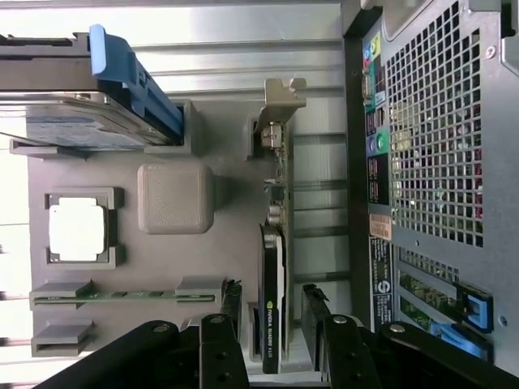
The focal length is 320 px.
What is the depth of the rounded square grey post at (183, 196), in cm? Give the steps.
Actual size ≈ 3.0 cm
Opposite edges: (138, 196), (214, 196)
Size in the image = 214 - 138 = 76 px
Depth = focal length * actual size / size in the image = 320 * 3.0 / 76 = 12.6 cm
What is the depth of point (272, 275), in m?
0.192
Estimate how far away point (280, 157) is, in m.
0.198
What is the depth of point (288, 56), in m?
0.269
